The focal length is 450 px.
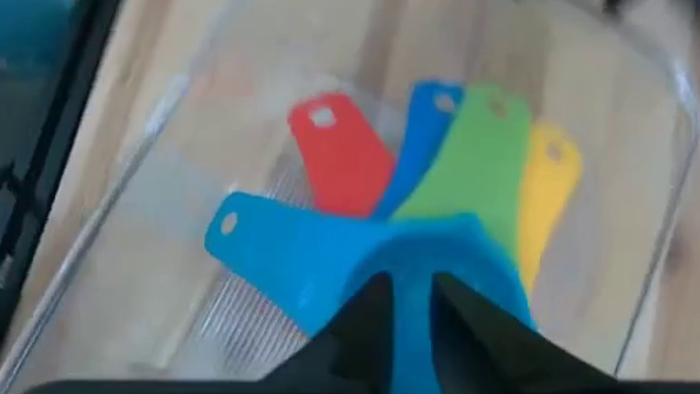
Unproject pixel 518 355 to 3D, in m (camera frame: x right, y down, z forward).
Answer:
(0.025, 0.023, 0.064)

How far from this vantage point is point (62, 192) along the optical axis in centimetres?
22.2

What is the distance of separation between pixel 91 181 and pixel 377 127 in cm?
14.5

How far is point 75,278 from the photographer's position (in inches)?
8.50

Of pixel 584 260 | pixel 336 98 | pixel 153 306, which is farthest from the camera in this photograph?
pixel 584 260

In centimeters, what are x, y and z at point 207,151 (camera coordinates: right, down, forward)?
(-7.2, -2.3, 23.2)

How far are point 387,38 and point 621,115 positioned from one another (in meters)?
0.146

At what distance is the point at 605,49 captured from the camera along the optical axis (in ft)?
0.872

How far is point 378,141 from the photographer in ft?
0.604

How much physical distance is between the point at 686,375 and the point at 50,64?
0.376 meters

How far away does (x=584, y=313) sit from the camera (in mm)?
236

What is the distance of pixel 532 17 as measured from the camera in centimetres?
26.5

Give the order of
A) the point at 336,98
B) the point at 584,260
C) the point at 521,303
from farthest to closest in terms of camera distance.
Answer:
the point at 584,260, the point at 336,98, the point at 521,303

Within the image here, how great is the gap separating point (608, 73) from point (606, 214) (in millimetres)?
86

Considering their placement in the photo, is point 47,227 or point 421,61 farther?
point 421,61

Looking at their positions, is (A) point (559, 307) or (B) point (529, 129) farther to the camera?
(A) point (559, 307)

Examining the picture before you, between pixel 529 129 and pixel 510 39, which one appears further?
pixel 510 39

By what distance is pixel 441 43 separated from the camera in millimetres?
256

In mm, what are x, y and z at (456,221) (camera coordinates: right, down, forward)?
(37, 9, 156)

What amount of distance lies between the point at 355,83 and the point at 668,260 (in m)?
0.204

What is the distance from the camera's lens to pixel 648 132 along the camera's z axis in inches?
10.19

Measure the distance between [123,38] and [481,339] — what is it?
24.2 centimetres

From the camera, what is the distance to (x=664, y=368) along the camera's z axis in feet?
0.769
